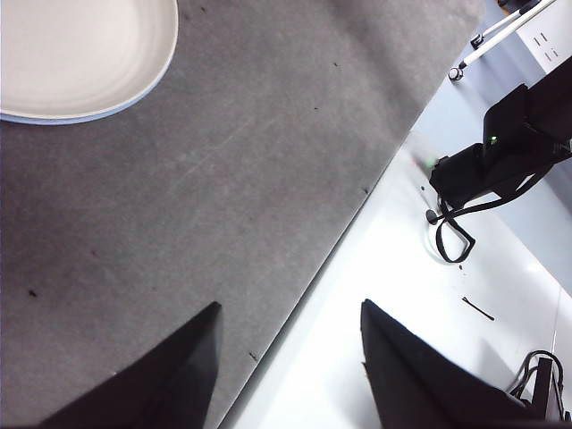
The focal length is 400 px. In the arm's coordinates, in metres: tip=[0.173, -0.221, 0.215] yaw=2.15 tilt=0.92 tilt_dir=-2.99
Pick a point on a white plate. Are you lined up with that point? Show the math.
White plate: pixel (82, 60)
Where the gripper would land, going straight down: (156, 369)
Offset right in the picture ~ -0.092 m
Offset up in the picture ~ 0.218 m
Picture right, in the arm's axes = (cos(yaw), sin(yaw)) = (cos(2.15), sin(2.15)) = (-0.547, 0.837)
Picture up, in the arm's axes = (-sin(yaw), cos(yaw)) = (-0.837, -0.547)
Move = offset right * picture right + offset up * picture up = -0.092 * (-0.547, 0.837) + 0.218 * (-0.837, -0.547) = (-0.132, -0.196) m
Target = tip + move = (0.173, -0.221) + (-0.132, -0.196) = (0.041, -0.417) m
Length of the move = sqrt((-0.132)**2 + (-0.196)**2) = 0.236 m
Lined up (within 0.02 m)? 0.236 >= 0.02, so no
